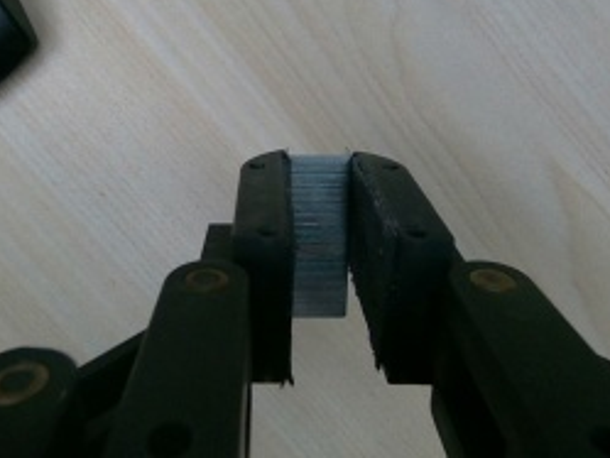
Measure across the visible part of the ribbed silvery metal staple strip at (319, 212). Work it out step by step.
Actual span ≈ 3.4 cm
Opposite edges: (319, 155), (319, 317)
Apparent span = 317 - 155 = 162 px
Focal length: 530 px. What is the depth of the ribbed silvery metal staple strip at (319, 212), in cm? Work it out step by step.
Depth = focal length × actual span / apparent span = 530 × 3.4 / 162 = 11.1 cm
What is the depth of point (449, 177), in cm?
16.0
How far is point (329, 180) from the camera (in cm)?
11.2
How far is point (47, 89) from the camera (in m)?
0.16
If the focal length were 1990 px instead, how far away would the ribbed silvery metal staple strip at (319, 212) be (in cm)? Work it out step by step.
Depth = focal length × actual span / apparent span = 1990 × 3.4 / 162 = 41.8 cm
